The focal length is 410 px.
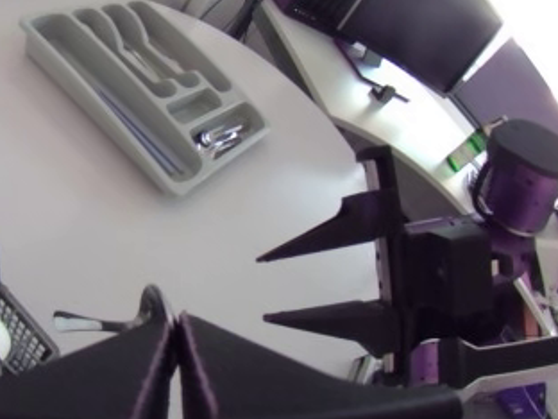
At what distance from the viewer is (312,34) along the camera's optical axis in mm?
1286

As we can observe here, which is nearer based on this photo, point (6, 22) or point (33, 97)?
point (33, 97)

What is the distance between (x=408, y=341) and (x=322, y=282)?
35.7 cm

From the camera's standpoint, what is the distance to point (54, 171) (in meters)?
0.424

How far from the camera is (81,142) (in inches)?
18.56

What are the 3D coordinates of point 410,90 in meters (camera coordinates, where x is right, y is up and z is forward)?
(0.589, 0.502, 1.647)

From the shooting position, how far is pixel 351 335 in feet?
0.834

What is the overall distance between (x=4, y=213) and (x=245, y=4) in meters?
1.257

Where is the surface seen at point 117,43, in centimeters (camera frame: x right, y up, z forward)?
(-25.0, 27.5, 58.3)

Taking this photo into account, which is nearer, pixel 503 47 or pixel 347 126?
pixel 347 126

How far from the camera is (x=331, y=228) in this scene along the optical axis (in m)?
0.261

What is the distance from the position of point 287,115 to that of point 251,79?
10.9 cm

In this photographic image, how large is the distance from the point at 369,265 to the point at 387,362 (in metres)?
0.460

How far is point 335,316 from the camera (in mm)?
251

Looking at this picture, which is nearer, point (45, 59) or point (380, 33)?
point (45, 59)

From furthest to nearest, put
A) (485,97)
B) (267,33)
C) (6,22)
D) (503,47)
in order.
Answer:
(485,97)
(503,47)
(267,33)
(6,22)

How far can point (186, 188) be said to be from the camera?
0.500 m

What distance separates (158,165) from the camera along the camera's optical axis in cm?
48.1

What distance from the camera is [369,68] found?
1.395 m

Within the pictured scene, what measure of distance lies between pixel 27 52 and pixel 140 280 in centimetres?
39.1

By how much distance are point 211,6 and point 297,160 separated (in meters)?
0.801

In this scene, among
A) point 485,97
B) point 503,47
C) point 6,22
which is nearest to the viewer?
point 6,22

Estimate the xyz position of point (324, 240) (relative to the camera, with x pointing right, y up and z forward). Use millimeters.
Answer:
(30, -20, 261)
